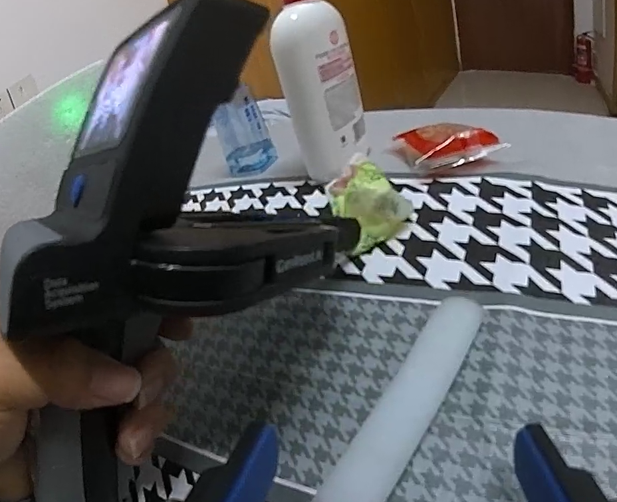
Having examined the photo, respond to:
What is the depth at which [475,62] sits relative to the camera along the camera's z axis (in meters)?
3.258

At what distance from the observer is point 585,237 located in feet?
0.648

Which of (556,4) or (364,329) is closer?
(364,329)

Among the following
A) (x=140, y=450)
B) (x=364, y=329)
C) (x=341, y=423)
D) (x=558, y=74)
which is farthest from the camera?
(x=558, y=74)

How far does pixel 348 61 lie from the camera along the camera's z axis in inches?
12.00

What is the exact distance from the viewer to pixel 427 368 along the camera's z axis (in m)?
0.152

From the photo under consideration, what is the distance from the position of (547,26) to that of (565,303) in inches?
146.93

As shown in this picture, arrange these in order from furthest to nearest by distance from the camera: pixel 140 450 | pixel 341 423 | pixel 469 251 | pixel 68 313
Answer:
pixel 469 251, pixel 341 423, pixel 140 450, pixel 68 313

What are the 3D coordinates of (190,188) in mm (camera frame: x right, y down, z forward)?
(-129, -69, 426)

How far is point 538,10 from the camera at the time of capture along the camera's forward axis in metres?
2.657

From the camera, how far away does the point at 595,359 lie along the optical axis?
0.137 meters

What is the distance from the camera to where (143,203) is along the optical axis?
0.105m

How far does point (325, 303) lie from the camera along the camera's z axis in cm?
21.7

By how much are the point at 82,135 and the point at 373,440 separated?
16.1cm

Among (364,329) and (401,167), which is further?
(401,167)

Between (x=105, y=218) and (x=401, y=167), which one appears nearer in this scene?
(x=105, y=218)

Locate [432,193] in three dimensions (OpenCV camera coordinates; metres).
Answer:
(0.085, -0.042, 0.274)

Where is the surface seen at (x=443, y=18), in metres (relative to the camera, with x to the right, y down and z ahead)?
(0.966, -1.947, 2.822)

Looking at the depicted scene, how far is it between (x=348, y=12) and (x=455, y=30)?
2.267m

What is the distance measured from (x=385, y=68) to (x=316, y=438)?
2005 mm

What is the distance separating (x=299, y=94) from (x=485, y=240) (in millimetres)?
170

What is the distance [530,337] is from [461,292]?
0.147 ft

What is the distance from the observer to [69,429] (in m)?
0.117
